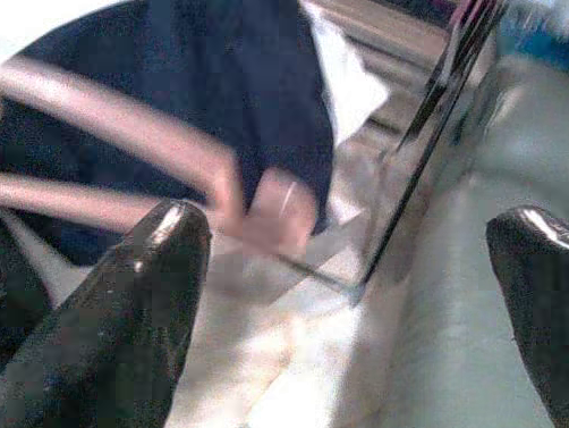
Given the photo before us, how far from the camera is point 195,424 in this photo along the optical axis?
34.18 inches

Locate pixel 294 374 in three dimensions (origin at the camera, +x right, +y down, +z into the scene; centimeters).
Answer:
(2.1, 33.1, 95.6)

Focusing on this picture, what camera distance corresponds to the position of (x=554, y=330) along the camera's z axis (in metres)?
0.074

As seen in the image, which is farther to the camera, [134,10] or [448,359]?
[448,359]

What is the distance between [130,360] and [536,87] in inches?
39.62

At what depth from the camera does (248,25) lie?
16.45 inches

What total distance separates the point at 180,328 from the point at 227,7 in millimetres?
389

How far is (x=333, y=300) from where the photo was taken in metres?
1.098

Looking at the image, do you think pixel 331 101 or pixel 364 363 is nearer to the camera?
pixel 331 101

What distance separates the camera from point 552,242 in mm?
77

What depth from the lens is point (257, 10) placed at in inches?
16.42

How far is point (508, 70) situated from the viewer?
944 mm

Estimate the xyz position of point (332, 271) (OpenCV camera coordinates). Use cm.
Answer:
(12.4, 14.6, 115.9)

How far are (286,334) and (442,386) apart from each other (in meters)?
0.481

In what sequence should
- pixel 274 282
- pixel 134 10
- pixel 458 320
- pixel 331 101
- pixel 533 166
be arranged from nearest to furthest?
pixel 134 10, pixel 331 101, pixel 458 320, pixel 533 166, pixel 274 282

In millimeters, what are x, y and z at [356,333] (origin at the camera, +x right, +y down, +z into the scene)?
(166, 272, 1043)

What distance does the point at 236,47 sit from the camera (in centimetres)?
41.9

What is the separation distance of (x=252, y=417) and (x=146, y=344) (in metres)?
0.900

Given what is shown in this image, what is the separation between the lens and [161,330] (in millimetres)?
74

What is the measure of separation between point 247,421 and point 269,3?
0.753 meters

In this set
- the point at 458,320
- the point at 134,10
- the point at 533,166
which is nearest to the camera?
the point at 134,10

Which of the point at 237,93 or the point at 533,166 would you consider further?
the point at 533,166

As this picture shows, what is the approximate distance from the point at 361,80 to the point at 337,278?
2.270ft
